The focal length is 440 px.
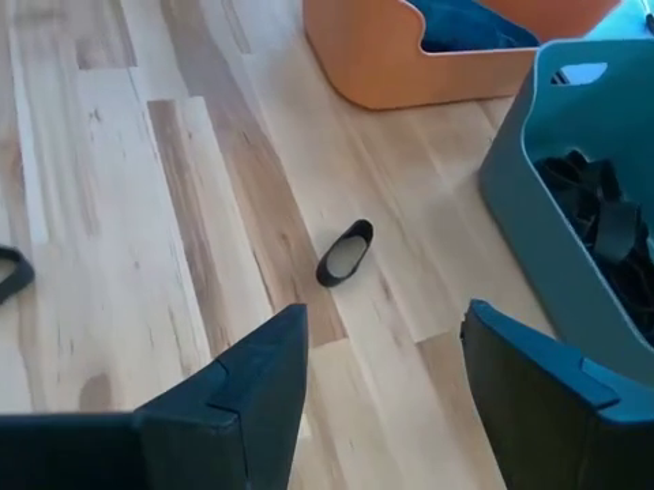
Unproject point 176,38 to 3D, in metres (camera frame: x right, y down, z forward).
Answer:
(-0.133, -0.183, 0.398)

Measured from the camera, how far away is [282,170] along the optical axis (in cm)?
35.4

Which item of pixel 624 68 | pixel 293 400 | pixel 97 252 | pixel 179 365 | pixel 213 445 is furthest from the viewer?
pixel 624 68

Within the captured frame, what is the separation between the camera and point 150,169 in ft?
1.079

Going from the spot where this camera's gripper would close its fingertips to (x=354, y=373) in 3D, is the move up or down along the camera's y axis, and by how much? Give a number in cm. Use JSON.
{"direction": "down", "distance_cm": 6.5}

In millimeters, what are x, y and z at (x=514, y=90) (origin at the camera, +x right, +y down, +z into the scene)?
(192, -158, 443)

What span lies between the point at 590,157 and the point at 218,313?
37.8cm

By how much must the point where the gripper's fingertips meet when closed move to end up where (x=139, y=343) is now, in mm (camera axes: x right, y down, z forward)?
(-128, 41, 162)

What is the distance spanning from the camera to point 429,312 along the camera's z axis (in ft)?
1.054

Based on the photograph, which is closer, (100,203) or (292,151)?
(100,203)

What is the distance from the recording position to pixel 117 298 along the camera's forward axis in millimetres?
280

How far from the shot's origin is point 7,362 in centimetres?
25.1

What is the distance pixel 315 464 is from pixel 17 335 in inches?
7.34

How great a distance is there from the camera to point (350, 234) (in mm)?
329

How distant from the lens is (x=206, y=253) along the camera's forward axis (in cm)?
30.7

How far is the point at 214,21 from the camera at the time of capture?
0.420 metres

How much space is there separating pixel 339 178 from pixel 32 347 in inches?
9.27

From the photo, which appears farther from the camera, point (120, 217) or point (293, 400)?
point (120, 217)

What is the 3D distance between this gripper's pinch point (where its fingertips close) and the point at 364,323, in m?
0.202

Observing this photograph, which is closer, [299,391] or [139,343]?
[299,391]

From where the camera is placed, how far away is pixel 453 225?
0.365m

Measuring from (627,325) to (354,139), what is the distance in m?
0.248

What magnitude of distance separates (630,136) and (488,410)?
420 mm

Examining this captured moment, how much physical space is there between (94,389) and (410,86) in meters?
0.322

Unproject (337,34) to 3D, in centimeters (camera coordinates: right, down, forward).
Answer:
(0.9, -17.4, 36.5)

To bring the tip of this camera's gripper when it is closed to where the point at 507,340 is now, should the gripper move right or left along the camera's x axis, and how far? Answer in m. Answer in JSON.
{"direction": "right", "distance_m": 0.017}

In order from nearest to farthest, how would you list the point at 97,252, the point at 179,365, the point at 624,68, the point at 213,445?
the point at 213,445 → the point at 179,365 → the point at 97,252 → the point at 624,68
